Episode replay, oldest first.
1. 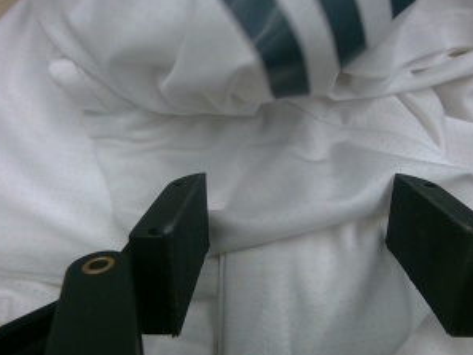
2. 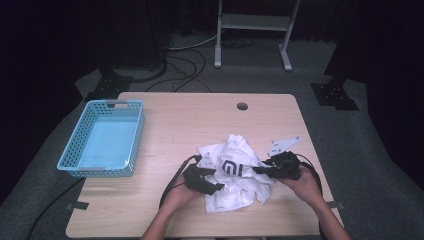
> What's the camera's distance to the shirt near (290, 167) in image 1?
4.4 in.
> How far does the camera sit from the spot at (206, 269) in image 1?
3.8 in.
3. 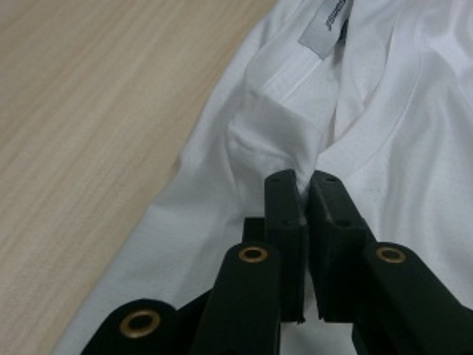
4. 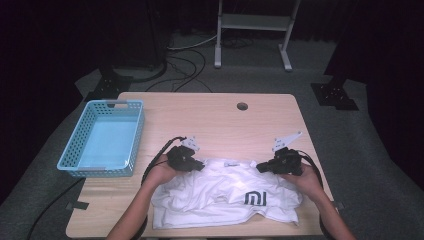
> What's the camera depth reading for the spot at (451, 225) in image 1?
2.6 in.
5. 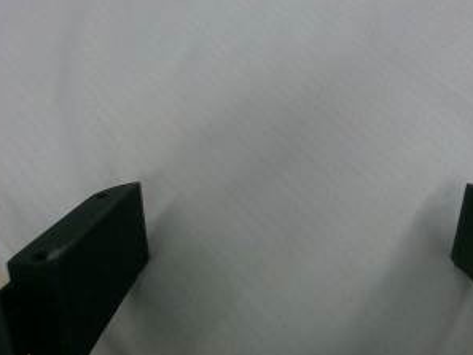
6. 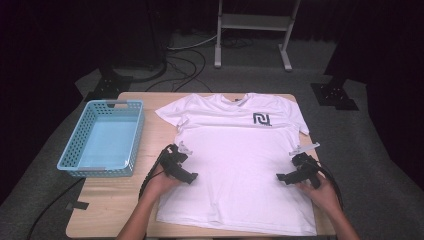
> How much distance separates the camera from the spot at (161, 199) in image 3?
5.0 in.
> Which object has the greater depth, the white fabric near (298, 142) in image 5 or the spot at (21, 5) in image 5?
The spot at (21, 5) in image 5.
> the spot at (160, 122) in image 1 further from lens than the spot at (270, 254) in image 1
Yes.
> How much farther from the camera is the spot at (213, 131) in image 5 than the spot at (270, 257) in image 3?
2.5 in.
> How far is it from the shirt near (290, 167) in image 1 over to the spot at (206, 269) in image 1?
1.6 in.
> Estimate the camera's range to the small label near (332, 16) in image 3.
6.4 in.
